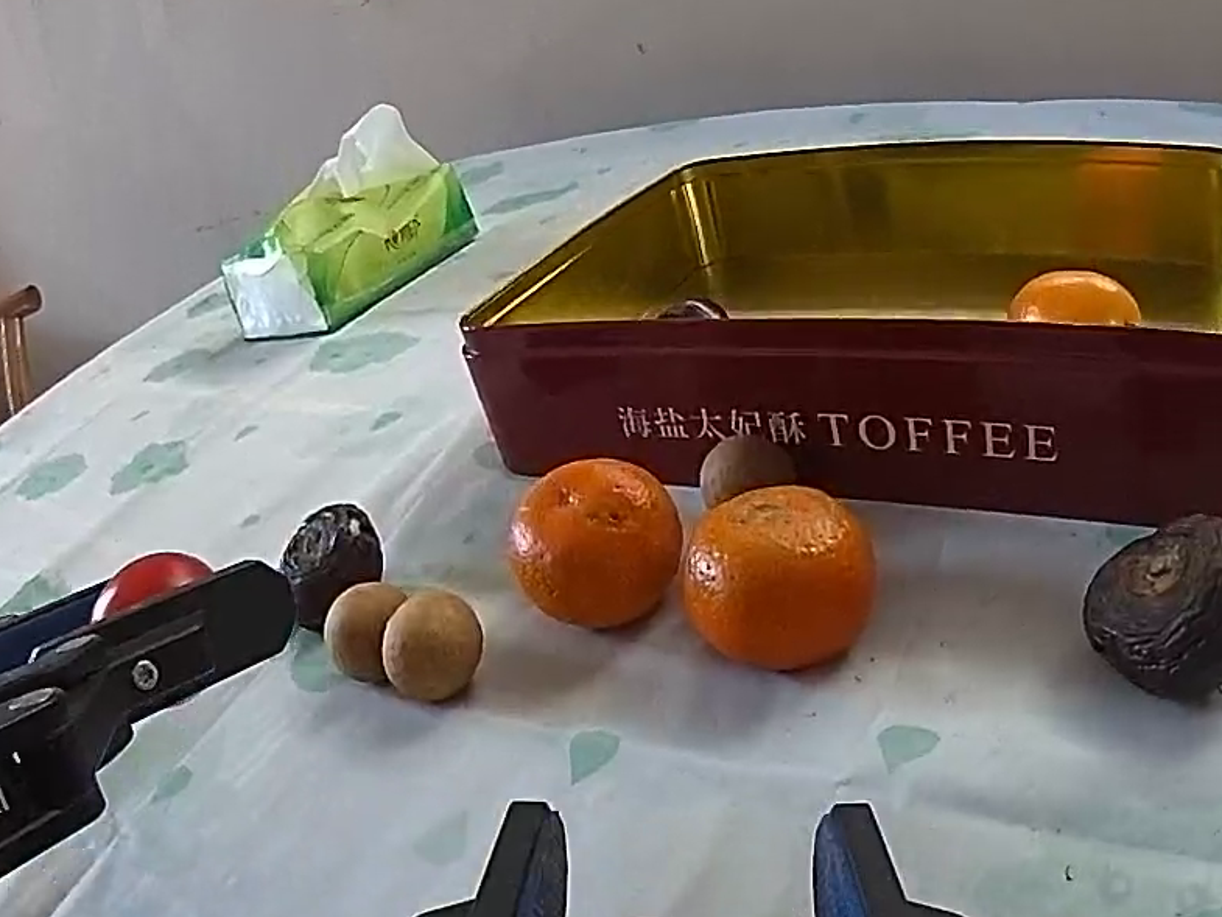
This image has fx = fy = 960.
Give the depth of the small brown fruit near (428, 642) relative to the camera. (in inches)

8.5 inches

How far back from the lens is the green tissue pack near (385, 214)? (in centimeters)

50.6 centimeters

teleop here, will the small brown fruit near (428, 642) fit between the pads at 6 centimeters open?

yes

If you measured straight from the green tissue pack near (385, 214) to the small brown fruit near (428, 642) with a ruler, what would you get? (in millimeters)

388 millimeters

